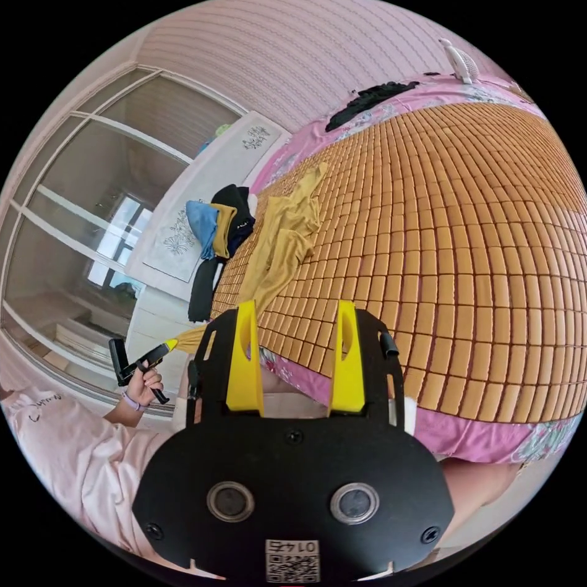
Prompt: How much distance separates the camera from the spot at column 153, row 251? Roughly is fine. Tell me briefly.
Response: From where the picture was taken, the spot at column 153, row 251 is about 36in away.

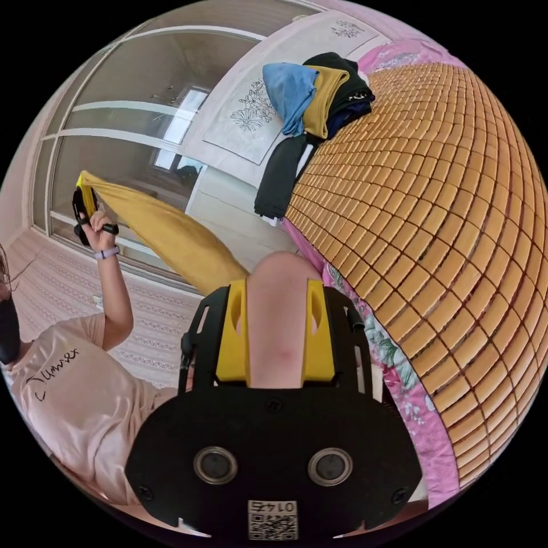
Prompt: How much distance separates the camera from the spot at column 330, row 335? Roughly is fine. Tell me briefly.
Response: From where the picture was taken, the spot at column 330, row 335 is about 3in away.

